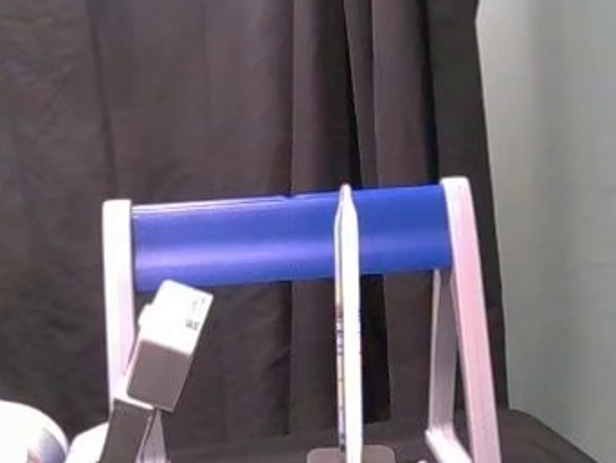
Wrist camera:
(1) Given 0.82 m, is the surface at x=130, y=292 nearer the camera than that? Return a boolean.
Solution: True
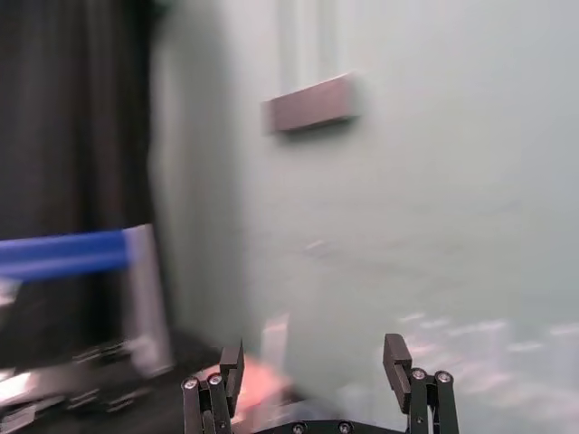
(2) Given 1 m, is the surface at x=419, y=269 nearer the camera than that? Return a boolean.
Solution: True
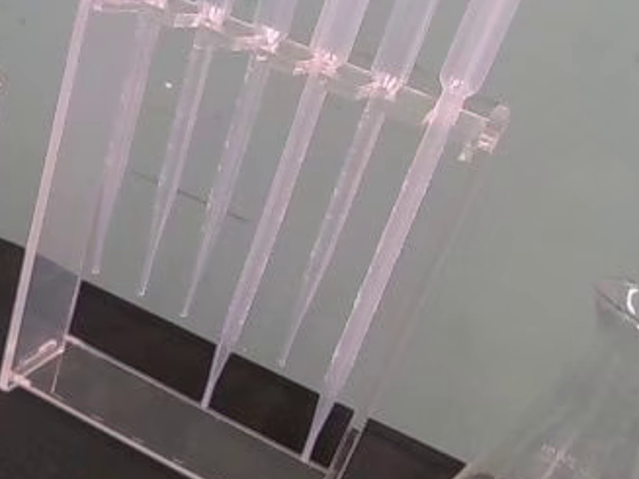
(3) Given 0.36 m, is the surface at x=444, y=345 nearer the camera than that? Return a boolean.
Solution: False
